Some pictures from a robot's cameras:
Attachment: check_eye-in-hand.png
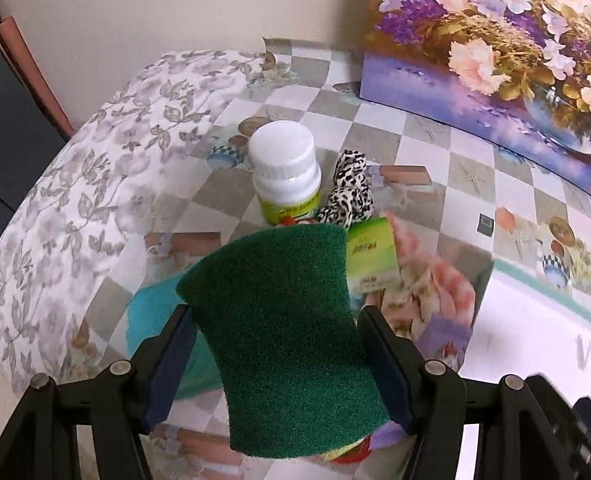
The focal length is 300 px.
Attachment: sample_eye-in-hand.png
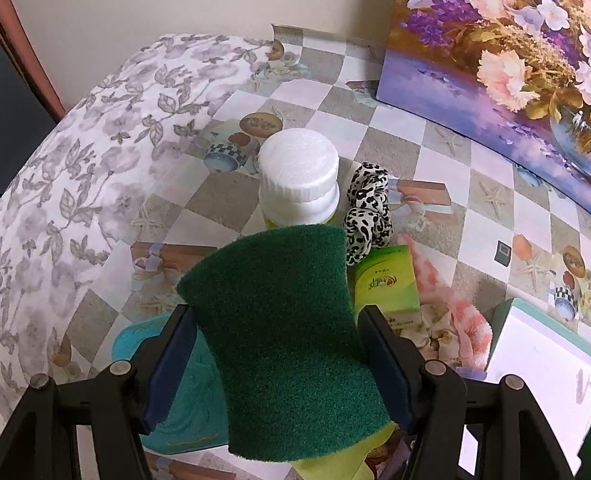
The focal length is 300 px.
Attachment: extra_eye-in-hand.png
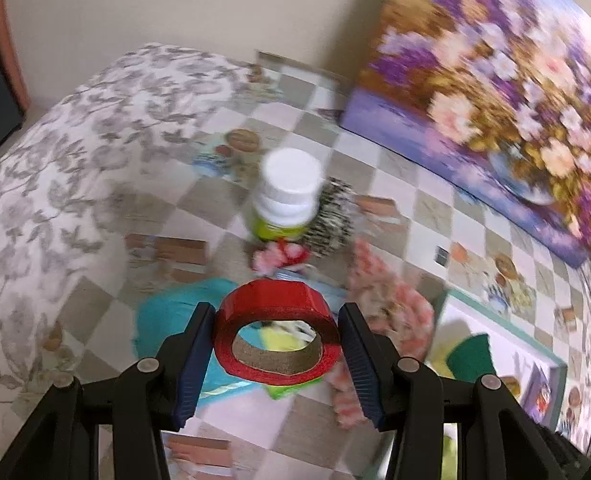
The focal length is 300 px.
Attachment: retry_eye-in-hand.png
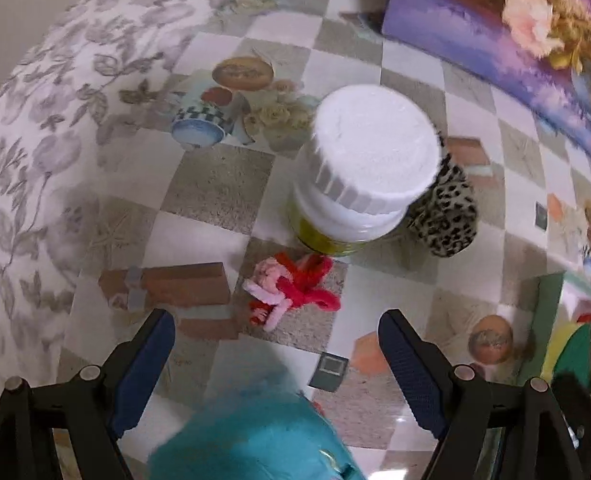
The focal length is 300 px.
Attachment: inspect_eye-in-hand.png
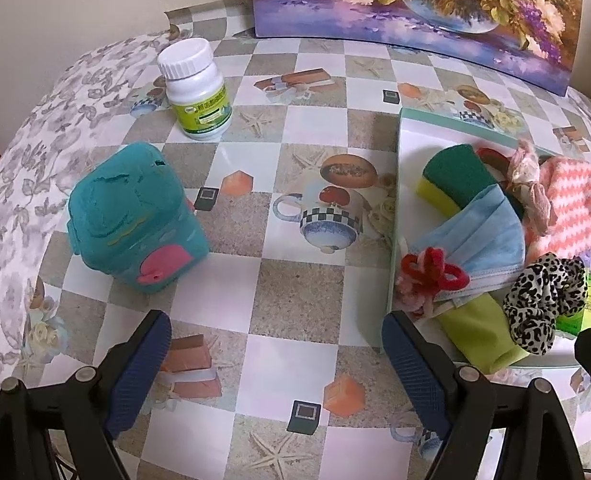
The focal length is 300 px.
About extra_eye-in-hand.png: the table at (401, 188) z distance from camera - 15 in
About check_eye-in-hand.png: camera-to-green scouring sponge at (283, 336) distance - 4 in
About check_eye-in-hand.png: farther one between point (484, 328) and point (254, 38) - point (254, 38)
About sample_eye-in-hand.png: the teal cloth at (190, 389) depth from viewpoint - 5 in
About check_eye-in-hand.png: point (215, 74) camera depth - 18 in
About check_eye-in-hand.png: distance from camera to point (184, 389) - 6 in
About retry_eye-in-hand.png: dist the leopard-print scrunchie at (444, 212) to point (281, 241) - 4 in
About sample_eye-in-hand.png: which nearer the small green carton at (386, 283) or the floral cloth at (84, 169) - the small green carton
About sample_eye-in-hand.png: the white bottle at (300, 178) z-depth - 7 in
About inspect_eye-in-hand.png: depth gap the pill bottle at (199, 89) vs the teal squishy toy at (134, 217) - 3 in
